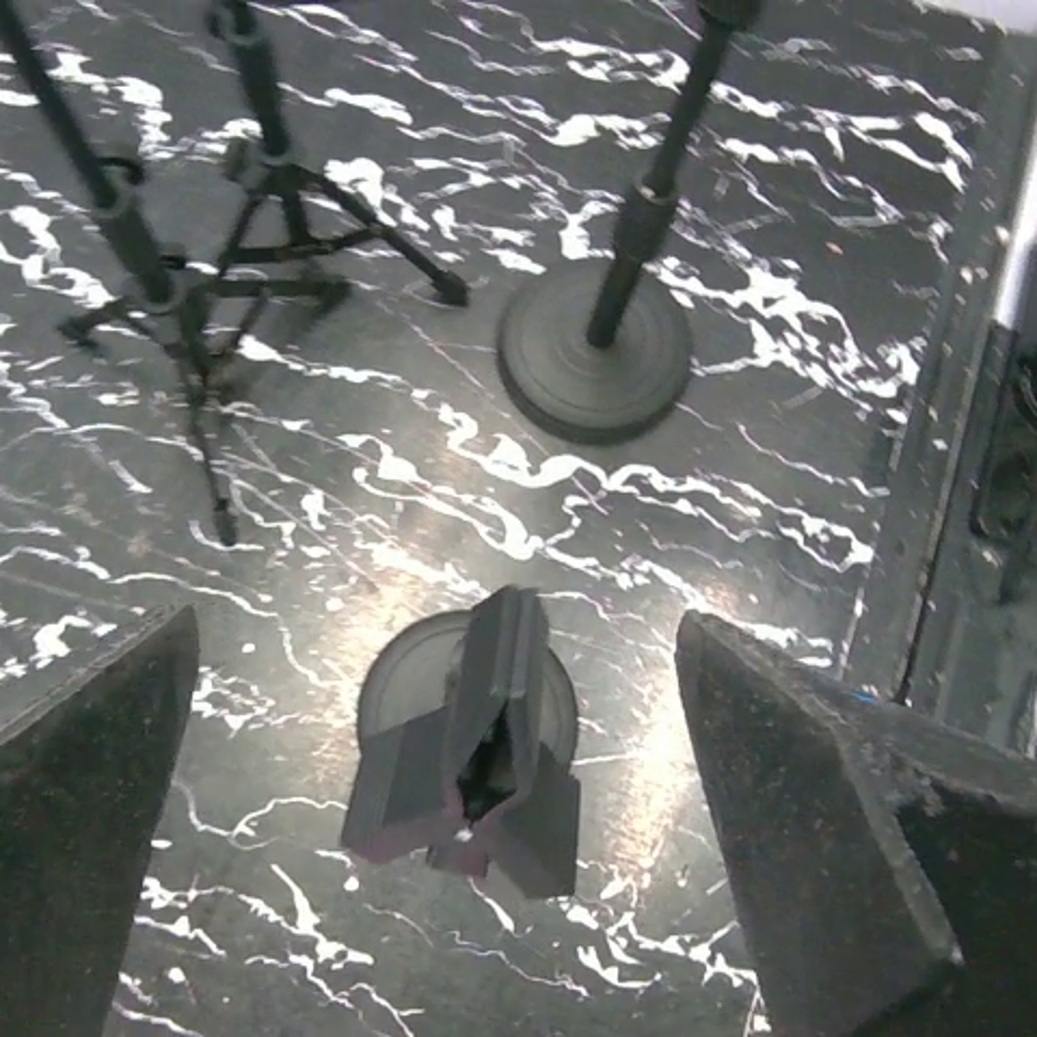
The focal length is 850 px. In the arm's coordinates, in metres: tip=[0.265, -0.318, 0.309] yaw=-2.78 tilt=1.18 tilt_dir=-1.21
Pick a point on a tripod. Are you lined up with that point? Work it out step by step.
Tripod: pixel (167, 301)
Spot straight below the gripper: (435, 738)
Offset right in the picture ≈ -0.121 m
Offset up in the picture ≈ 0.178 m
Picture right, in the arm's axes = (cos(yaw), sin(yaw)) = (cos(-2.78), sin(-2.78)) = (-0.935, -0.354)
Picture up, in the arm's axes = (-sin(yaw), cos(yaw)) = (0.354, -0.935)
Move = offset right * picture right + offset up * picture up = -0.121 * (-0.935, -0.354) + 0.178 * (0.354, -0.935) = (0.176, -0.124) m
Goal = tip + move = (0.265, -0.318) + (0.176, -0.124) = (0.441, -0.442) m
Length of the move = sqrt(0.176^2 + (-0.124)^2) = 0.215 m
Lined up (within 0.02 m)? 0.215 >= 0.02, so no
